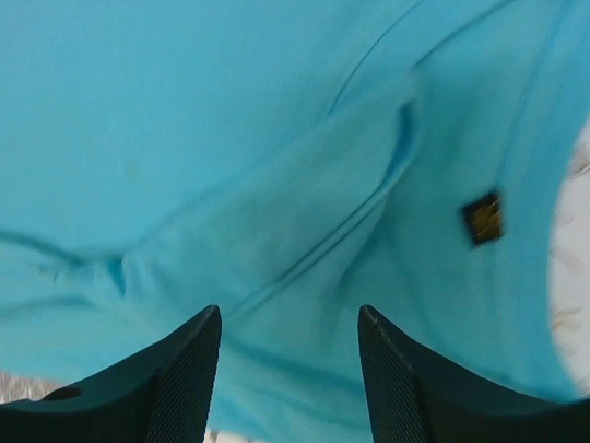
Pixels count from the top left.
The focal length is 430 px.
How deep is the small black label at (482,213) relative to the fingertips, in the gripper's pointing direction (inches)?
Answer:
Looks like 1.4 in.
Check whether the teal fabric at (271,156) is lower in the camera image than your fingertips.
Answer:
No.
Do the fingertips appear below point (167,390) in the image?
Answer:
No.
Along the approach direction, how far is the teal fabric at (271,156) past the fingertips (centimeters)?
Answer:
Still 7.2 cm.
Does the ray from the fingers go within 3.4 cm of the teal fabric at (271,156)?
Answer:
yes
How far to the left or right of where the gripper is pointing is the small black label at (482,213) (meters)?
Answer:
About 0.073 m to the right.
